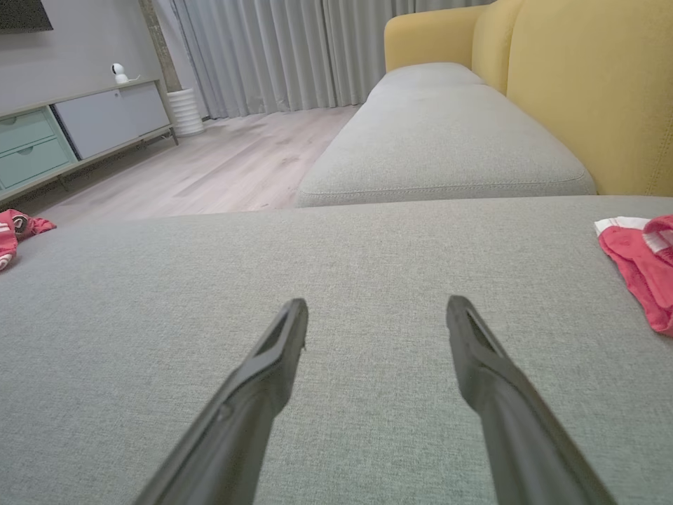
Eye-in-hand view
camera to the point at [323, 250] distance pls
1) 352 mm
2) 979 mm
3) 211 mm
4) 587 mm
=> 1)
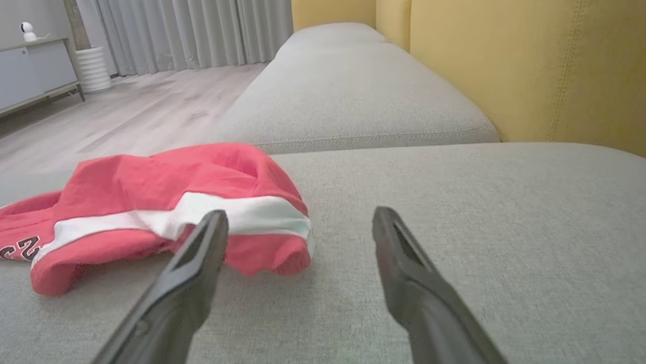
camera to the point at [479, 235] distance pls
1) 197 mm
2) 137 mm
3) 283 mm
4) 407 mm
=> 3)
